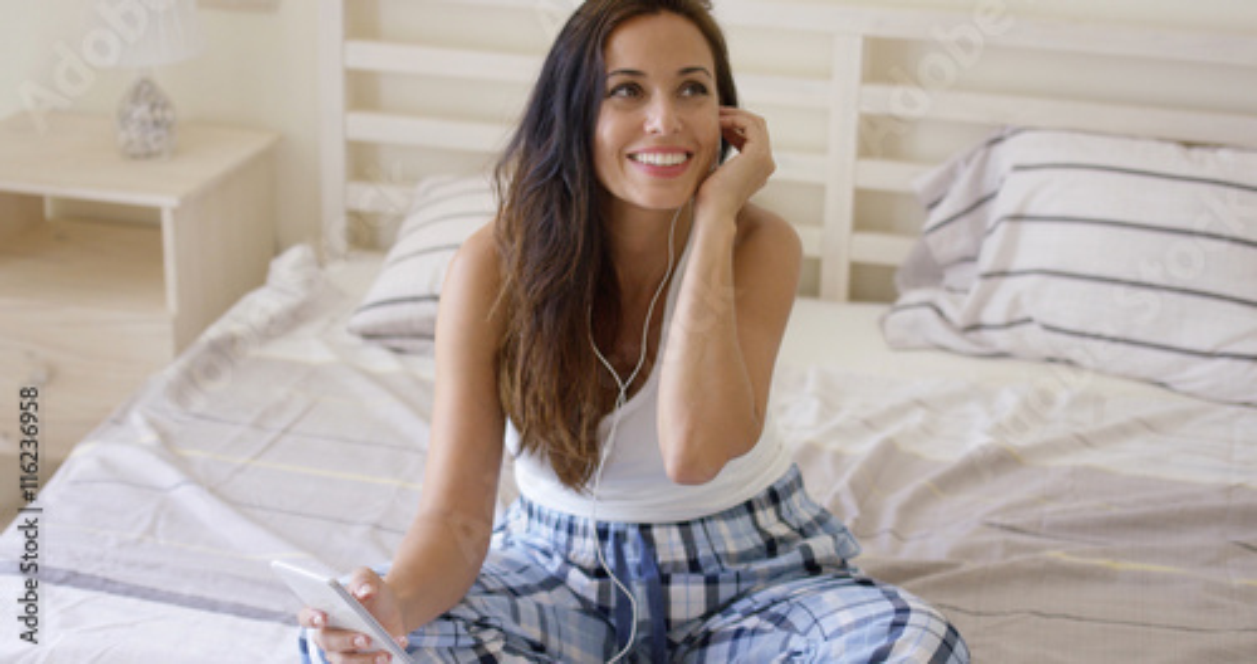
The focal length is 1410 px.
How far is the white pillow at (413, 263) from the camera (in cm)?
235.5
